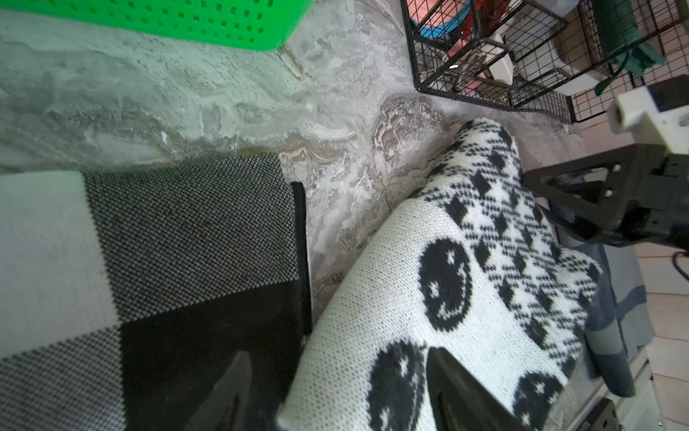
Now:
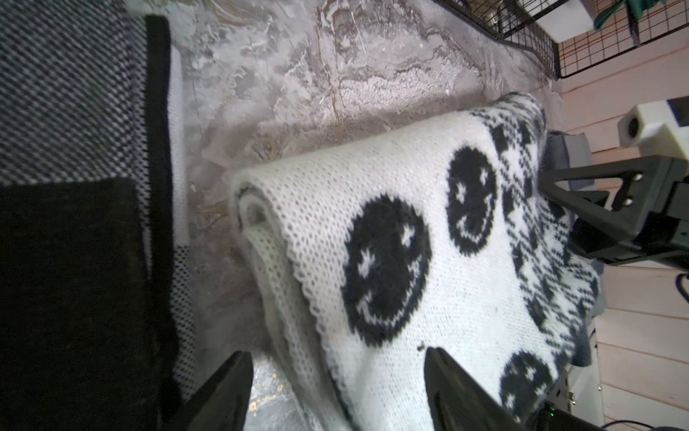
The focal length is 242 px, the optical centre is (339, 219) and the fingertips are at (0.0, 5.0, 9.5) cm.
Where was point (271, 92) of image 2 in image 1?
[348, 200]
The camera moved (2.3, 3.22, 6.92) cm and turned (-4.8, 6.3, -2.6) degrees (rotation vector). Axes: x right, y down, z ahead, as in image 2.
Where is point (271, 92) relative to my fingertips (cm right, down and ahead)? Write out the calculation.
In image 1: (348, 200)
Lens distortion: small
With the camera's turn undone = (348, 200) rotated by (4.8, -6.3, 2.6) degrees = (323, 179)
Shift in y = 179 - 92 = 87 px
Pixels from centre = 179 - 219 = -40 px
Depth = (focal length * move down - pixels from centre * move ahead) / shift = (242 * 3.22 - (-40) * 6.92) / 87 = (779.24 - (-276.8)) / 87 = 1056.04 / 87 = 12.1 cm
Right of the camera ~ -3.4 cm
Down from the camera ~ -6.0 cm
Offset = (right, down, depth) - fingertips = (-3.4, -6.0, 12.1) - (0.0, 5.0, 9.5) = (-3.4, -11.0, 2.6) cm
Between the fingers? no
